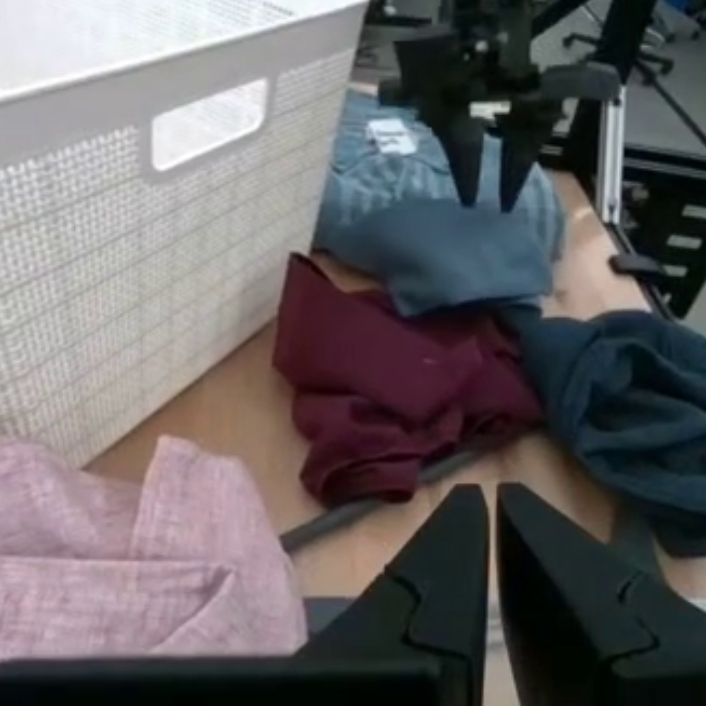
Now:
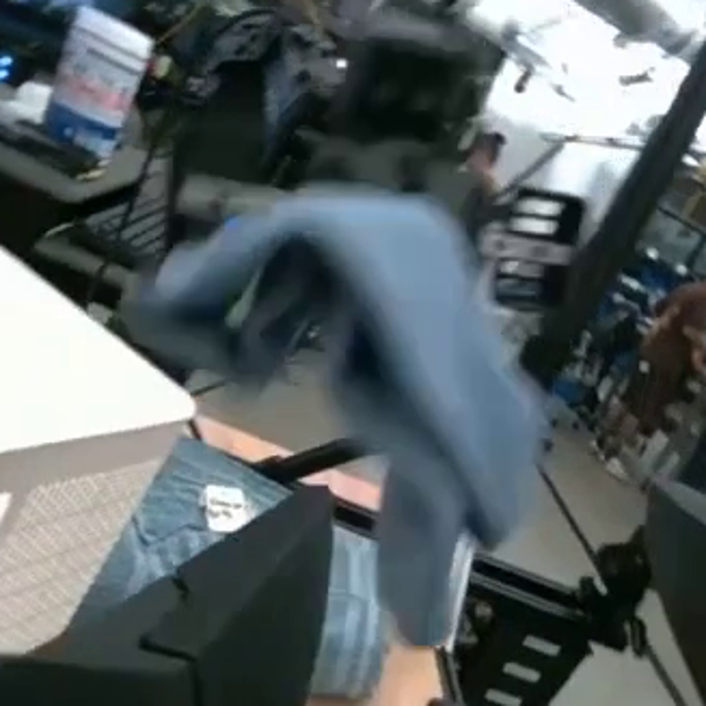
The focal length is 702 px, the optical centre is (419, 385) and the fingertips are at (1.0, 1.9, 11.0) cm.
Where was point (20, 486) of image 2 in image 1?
[272, 71]
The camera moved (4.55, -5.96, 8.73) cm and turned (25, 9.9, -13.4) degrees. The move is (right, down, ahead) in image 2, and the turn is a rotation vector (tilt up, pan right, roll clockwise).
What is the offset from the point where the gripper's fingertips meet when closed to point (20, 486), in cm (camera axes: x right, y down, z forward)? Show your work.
Match in image 1: (272, 71)
Lens distortion: small
Without the rotation = (272, 71) rotated by (-25, -9.9, 13.4) degrees = (200, 351)
Shift in x = 200 - 20 = 180 px
Pixels from centre = 200 - 419 = -219 px
Depth = (focal length * move right - pixels from centre * move ahead) / shift = (702 * 4.55 - (-219) * 8.73) / 180 = (3194.1 - (-1911.87)) / 180 = 5105.97 / 180 = 28.4 cm
Right of the camera ~ -16.4 cm
Down from the camera ~ 4.1 cm
From the fingertips = (right, down, depth) - fingertips = (-16.4, 4.1, 28.4) - (1.0, 1.9, 11.0) = (-17.4, 2.2, 17.4) cm
Would the fingertips close on that exact spot? no
